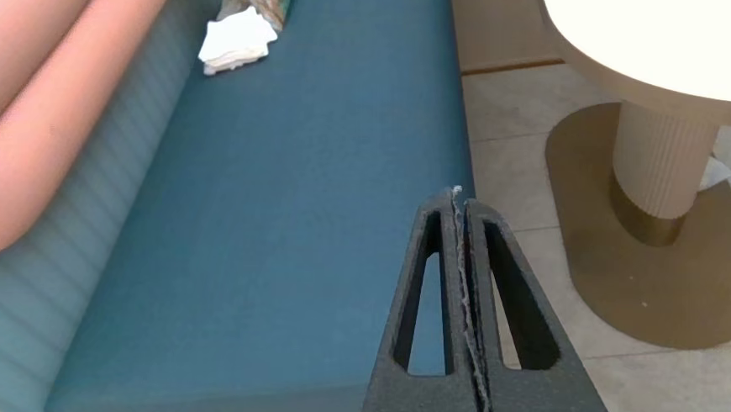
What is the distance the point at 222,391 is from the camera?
61.0cm

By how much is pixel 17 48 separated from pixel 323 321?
1.528 ft

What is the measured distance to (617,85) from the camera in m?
0.390

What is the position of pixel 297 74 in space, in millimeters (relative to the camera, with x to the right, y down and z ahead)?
(-121, -240, 1032)

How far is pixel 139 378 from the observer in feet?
2.113

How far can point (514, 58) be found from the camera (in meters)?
1.679

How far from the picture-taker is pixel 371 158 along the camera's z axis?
0.825 metres

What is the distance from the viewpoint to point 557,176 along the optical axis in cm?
132.5

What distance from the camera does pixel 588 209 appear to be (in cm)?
123.7

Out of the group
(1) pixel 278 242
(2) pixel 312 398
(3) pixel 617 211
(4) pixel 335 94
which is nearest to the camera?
(2) pixel 312 398

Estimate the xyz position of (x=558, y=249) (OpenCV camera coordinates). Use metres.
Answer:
(0.426, 0.095, 1.183)

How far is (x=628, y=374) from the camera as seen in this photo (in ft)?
3.145

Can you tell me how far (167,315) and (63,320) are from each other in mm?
133

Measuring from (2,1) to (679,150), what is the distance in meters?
1.037

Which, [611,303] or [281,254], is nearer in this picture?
[281,254]

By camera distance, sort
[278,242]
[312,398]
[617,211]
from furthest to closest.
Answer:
[617,211], [278,242], [312,398]

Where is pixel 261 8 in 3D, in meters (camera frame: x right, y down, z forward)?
(-0.211, -0.406, 1.173)

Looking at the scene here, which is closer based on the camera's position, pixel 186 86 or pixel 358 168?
pixel 358 168

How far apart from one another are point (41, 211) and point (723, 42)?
0.708 m

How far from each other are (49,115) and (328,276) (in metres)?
0.382

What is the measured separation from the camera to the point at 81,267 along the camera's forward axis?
756 millimetres

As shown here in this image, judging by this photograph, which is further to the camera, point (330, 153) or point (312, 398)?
point (330, 153)

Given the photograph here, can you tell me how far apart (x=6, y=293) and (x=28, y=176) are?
132 millimetres
